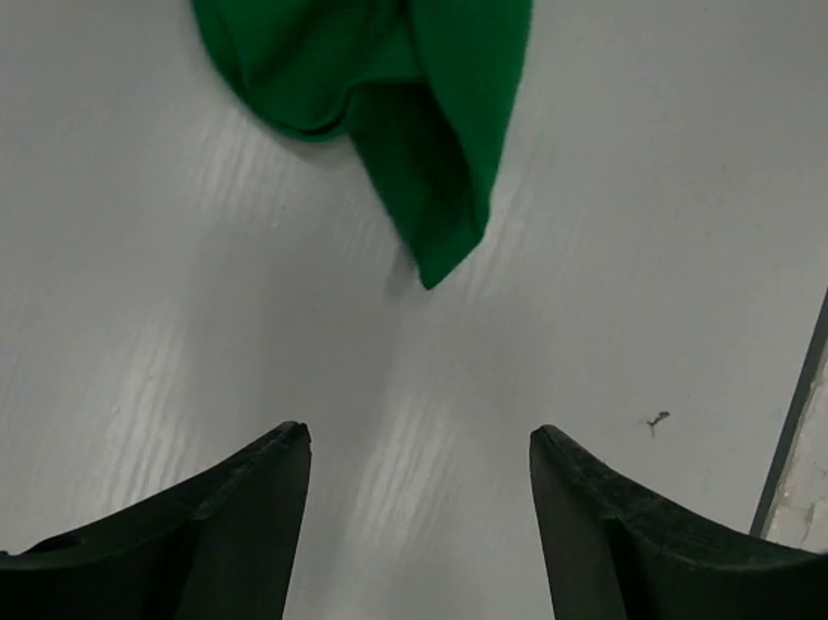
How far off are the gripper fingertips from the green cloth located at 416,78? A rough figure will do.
107mm

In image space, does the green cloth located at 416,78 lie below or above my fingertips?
above

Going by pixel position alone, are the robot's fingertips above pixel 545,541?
yes

